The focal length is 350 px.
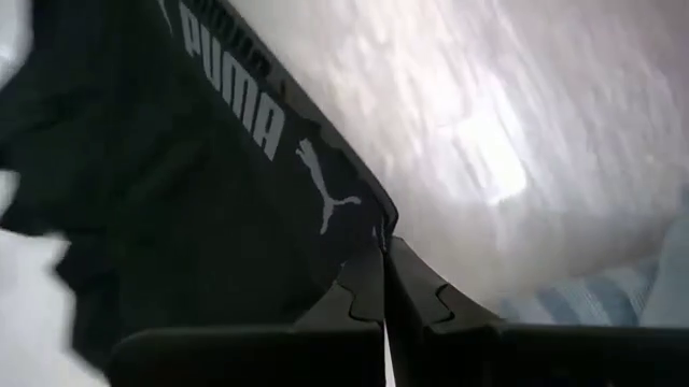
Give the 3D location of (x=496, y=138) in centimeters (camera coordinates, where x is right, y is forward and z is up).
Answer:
(8.7, 20.2, 3.3)

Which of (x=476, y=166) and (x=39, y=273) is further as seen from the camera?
(x=39, y=273)

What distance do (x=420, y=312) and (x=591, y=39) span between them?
207mm

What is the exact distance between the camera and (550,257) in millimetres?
188

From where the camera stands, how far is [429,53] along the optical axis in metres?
0.22

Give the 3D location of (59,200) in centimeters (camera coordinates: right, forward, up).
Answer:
(-23.0, 27.7, -0.4)

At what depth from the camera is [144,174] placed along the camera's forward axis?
10.12 inches

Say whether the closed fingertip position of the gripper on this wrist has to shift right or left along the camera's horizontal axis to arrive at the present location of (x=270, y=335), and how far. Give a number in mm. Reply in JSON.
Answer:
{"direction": "left", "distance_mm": 18}

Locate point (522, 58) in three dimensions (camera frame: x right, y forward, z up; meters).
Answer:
(0.102, 0.202, 0.079)

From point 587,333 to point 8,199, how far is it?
15.74 inches

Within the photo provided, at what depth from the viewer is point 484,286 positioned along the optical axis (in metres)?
0.20

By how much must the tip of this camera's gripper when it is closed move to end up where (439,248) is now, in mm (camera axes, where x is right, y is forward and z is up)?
(44, 96, -13)

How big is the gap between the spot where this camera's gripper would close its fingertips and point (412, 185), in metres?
0.11

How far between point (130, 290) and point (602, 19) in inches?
13.95

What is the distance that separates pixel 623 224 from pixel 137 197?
1.017 ft

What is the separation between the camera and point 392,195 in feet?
0.71

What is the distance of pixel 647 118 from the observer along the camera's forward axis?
0.18 m

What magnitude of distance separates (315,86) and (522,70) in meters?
0.13

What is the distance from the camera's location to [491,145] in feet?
0.67

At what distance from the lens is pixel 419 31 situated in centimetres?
22.1

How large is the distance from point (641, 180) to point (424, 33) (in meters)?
0.14

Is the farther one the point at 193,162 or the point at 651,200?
the point at 193,162

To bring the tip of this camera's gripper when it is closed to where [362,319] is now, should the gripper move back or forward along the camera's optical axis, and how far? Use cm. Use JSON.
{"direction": "back", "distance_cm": 4.9}

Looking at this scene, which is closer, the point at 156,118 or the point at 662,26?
the point at 662,26

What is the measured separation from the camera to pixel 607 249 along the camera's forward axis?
0.18 metres
